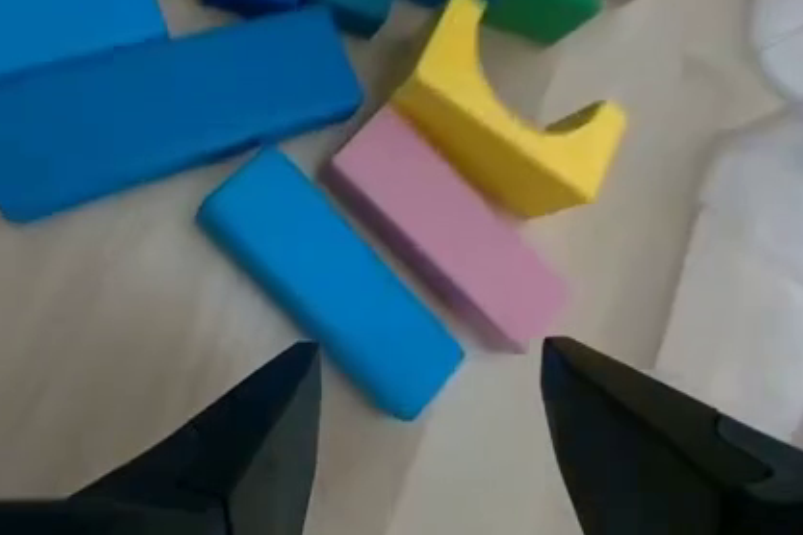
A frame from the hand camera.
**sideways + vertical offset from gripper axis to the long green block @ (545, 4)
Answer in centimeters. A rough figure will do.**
It's 4 cm right and 6 cm up.

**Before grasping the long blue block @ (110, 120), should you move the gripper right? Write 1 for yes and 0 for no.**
0

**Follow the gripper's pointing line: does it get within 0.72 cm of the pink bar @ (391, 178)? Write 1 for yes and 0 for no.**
0

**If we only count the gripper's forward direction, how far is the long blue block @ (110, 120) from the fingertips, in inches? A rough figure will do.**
Around 2 in forward.

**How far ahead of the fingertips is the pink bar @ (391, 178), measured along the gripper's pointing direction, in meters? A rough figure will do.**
Around 0.06 m to go.

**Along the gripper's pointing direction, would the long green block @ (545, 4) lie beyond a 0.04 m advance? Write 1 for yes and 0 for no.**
1

